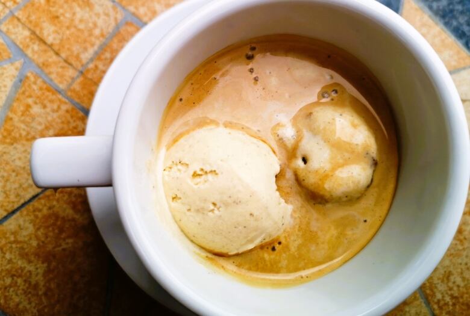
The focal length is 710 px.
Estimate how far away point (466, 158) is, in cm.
22.5
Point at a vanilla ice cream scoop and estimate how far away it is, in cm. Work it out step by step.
Pixel: (225, 189)
Opposite edges: (184, 135), (263, 241)
Size in the image = √((263 − 184)² + (241 − 135)²) = 132 px
True size ≈ 4.7 cm
Depth = focal length × true size ÷ size in the image = 710 × 4.7 ÷ 132 = 25.3 cm
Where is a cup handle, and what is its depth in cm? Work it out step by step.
Pixel: (72, 161)
Opposite edges: (30, 164), (111, 159)
Size in the image = √((111 − 30)² + (164 − 159)²) = 81 px
True size ≈ 2.6 cm
Depth = focal length × true size ÷ size in the image = 710 × 2.6 ÷ 81 = 22.8 cm
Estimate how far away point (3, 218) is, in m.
0.307
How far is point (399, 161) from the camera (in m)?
0.267
